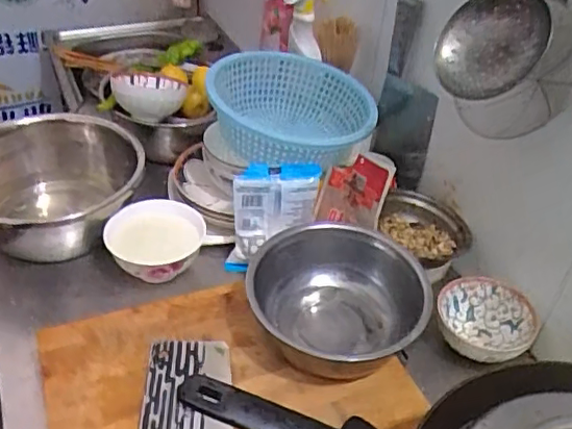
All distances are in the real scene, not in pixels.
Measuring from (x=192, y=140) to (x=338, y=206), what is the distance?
0.902 feet

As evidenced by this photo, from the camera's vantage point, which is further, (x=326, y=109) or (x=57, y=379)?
(x=326, y=109)

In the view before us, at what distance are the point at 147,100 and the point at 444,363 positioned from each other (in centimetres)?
55.8

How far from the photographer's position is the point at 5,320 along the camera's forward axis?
0.751 meters

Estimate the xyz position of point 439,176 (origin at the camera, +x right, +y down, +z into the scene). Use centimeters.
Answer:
(20.4, -5.1, 80.8)

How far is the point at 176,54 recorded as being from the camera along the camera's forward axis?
97.1 centimetres

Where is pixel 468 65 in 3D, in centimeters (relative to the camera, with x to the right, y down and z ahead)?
(18.4, -15.1, 61.4)

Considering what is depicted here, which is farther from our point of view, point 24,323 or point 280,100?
point 280,100

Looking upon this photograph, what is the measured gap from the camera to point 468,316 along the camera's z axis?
0.769 m

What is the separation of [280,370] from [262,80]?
42.5 cm

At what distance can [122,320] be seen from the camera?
73.3 cm

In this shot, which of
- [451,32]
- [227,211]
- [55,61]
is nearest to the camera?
[451,32]

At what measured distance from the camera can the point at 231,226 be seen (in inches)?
33.55

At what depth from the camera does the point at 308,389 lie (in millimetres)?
666

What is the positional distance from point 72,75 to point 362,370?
101.6cm

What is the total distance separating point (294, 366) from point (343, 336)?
0.090m

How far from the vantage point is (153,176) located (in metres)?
1.005

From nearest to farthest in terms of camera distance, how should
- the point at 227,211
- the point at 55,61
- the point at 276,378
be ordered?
the point at 276,378
the point at 227,211
the point at 55,61

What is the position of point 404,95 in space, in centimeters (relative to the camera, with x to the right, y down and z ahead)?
(17.6, -17.7, 89.9)

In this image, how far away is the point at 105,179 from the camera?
0.889 meters

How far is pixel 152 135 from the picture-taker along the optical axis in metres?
0.949

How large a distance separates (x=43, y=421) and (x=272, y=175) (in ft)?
1.258

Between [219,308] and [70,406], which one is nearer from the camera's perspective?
[70,406]
